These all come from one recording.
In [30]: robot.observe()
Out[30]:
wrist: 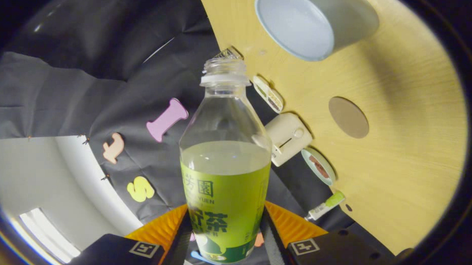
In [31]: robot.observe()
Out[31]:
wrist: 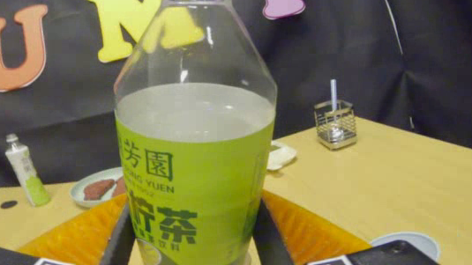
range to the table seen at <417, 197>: 35 cm
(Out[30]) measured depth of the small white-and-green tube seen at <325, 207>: 52 cm
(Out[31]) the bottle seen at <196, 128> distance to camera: 9 cm
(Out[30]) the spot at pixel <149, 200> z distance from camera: 96 cm
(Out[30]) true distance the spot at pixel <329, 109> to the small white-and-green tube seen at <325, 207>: 46 cm
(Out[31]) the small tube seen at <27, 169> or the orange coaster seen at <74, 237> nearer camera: the orange coaster
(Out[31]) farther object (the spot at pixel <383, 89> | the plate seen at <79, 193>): the spot at pixel <383, 89>
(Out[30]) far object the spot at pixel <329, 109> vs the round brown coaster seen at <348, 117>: the spot at pixel <329, 109>
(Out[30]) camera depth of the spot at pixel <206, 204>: 9 cm
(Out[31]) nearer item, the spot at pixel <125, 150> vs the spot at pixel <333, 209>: the spot at pixel <125, 150>
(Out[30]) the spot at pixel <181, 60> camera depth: 83 cm
